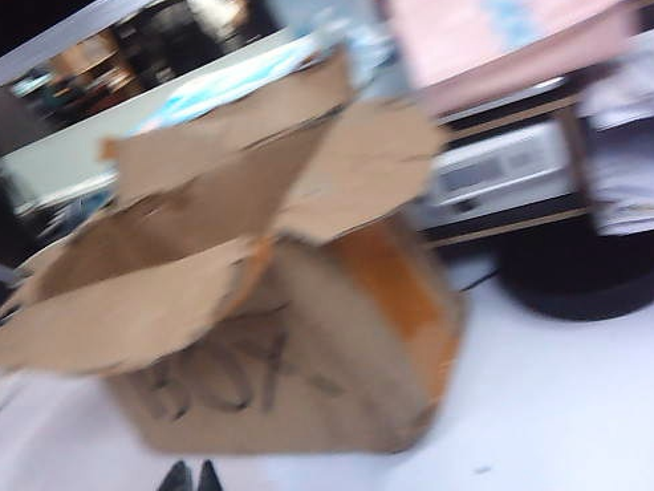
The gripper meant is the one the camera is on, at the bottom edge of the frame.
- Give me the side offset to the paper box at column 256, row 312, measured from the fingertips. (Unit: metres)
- 0.007 m right
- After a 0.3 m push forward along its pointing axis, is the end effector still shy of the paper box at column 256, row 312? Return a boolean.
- False
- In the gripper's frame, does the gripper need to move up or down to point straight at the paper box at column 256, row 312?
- Down
